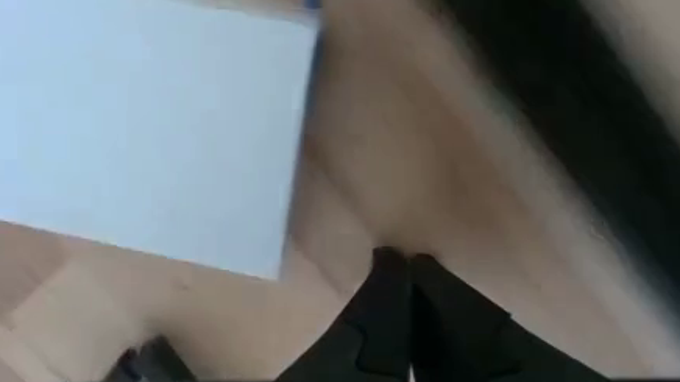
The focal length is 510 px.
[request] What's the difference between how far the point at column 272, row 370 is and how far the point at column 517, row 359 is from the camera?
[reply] 6.0 cm
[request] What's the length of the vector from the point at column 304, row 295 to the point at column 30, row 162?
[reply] 6.4 cm
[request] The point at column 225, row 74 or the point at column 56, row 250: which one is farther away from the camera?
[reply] The point at column 56, row 250
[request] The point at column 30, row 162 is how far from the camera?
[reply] 10.7 cm
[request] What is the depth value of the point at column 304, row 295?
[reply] 11.5 cm
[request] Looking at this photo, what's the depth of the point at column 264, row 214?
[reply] 10.2 cm
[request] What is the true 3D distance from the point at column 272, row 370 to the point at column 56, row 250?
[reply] 5.7 cm
